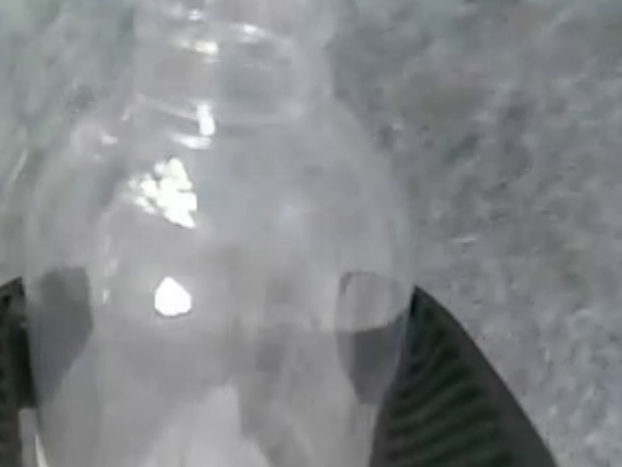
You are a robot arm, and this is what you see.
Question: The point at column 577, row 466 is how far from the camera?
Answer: 0.280 m

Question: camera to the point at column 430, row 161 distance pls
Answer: 0.236 m

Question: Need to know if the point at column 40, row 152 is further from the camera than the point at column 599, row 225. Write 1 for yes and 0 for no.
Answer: 0

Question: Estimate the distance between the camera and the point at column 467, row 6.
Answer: 0.225 m

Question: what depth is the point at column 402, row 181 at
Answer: 0.236 m

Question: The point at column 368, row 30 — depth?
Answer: 0.222 m

